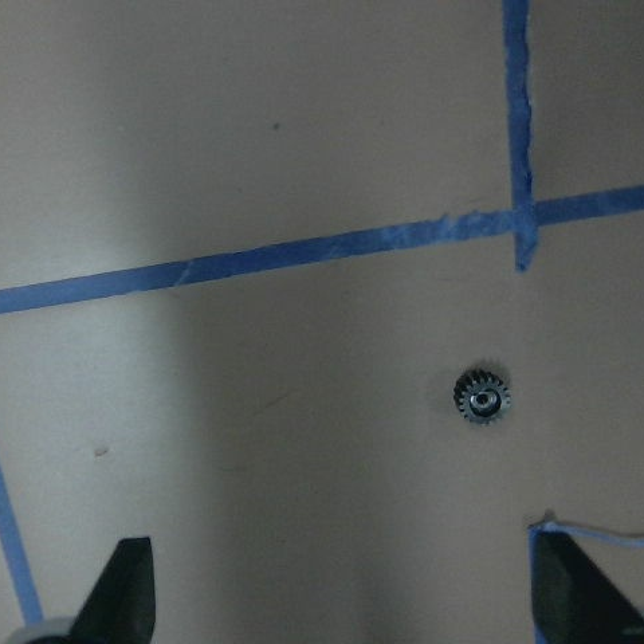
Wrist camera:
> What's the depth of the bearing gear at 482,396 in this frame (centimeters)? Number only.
26.6
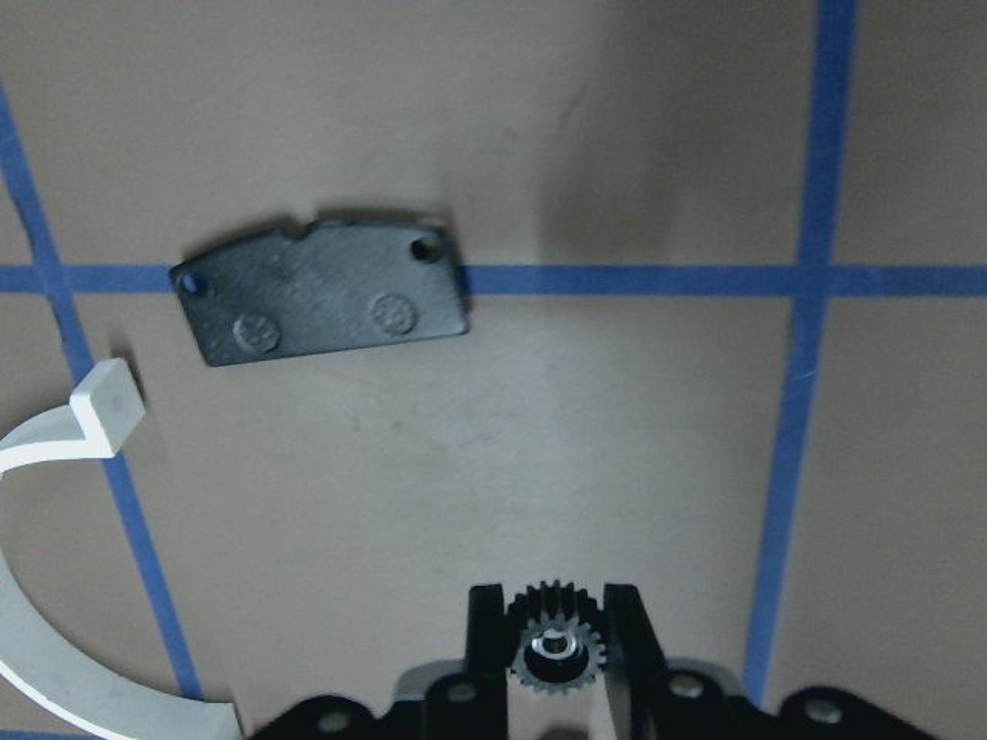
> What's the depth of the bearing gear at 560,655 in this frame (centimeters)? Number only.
15.3
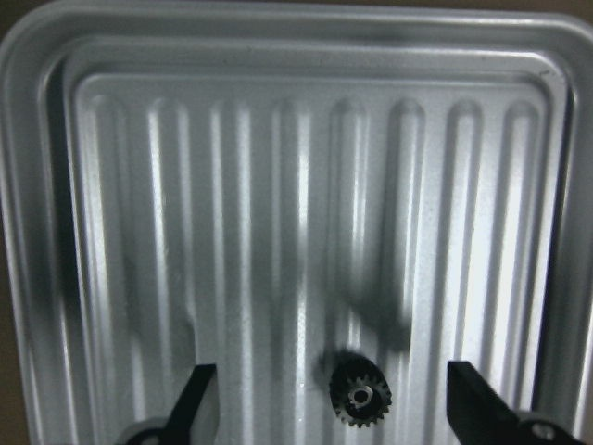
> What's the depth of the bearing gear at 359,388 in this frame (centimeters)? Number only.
15.7
